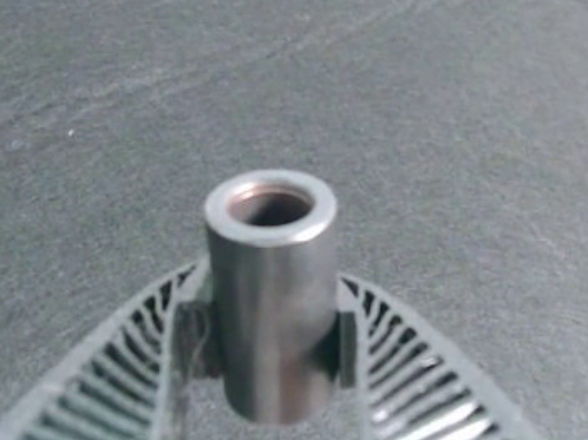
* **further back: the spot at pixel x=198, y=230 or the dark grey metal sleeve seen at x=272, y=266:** The spot at pixel x=198, y=230
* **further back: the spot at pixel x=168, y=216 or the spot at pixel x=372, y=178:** The spot at pixel x=372, y=178
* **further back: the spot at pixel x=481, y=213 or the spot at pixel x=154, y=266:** The spot at pixel x=481, y=213
